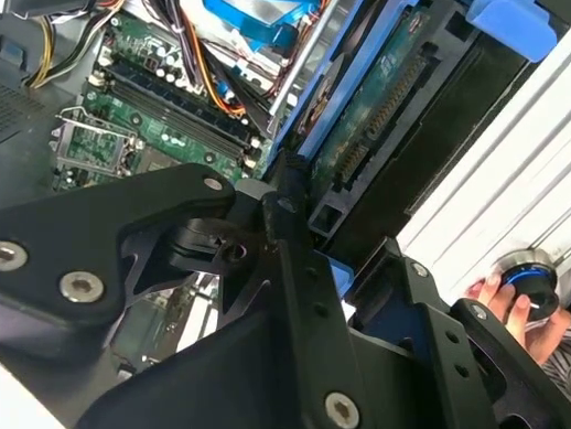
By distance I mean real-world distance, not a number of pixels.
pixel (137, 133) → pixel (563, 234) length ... 45.3cm
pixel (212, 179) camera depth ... 11.2cm
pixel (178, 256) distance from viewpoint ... 10.1cm
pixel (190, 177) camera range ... 10.7cm
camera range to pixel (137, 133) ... 41.6cm
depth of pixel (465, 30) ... 10.2cm
